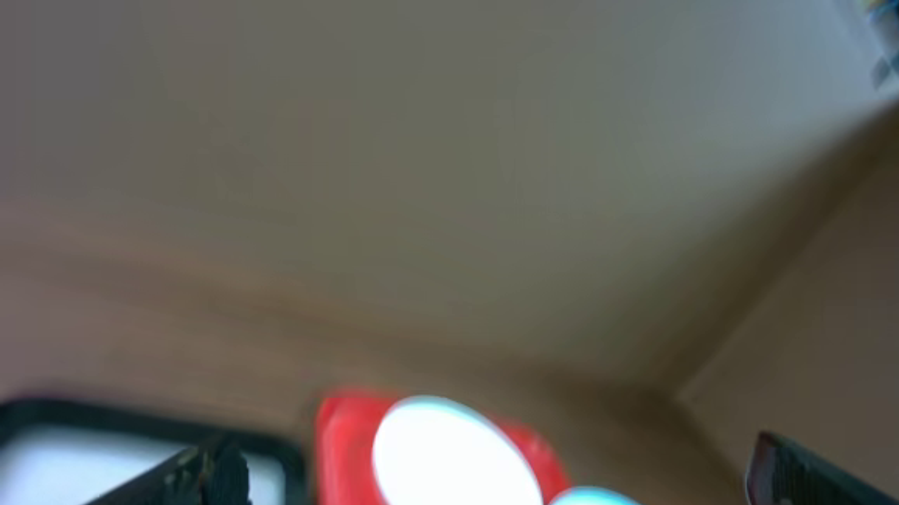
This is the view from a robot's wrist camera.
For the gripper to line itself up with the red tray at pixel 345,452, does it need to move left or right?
Left.
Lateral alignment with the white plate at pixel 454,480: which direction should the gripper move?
Left.
